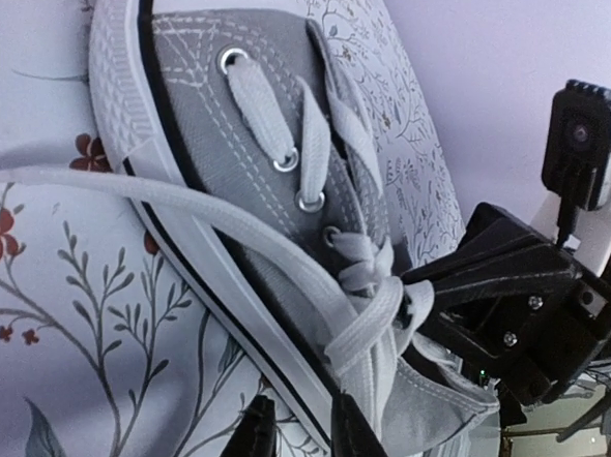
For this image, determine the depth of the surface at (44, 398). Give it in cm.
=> 6.1 centimeters
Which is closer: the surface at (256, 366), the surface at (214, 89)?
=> The surface at (214, 89)
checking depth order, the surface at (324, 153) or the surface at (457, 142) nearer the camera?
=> The surface at (324, 153)
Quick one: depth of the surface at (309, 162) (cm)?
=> 10.0 centimeters
